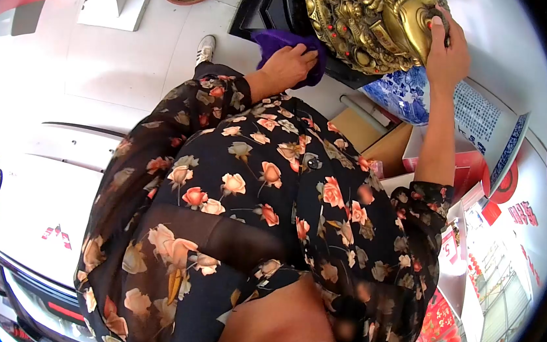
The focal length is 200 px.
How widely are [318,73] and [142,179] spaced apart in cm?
40.2

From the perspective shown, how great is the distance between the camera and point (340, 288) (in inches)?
5.79

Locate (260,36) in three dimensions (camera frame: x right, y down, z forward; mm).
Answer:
(-27, -348, 439)

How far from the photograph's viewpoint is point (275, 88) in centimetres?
38.0

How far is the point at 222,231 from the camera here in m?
0.143

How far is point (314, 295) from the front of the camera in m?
0.145

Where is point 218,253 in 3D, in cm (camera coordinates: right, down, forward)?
(-4.0, 6.2, 13.7)

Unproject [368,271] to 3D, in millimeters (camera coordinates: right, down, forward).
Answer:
(99, 103, 172)

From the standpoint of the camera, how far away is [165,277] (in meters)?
0.111

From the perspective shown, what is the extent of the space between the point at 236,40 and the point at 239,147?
3.969 ft

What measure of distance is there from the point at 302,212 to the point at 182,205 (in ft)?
0.341

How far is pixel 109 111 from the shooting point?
107.2 cm

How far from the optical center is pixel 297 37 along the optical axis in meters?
0.374

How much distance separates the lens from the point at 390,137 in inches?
35.03

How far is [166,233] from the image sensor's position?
126 millimetres

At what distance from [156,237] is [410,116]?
29.92 inches
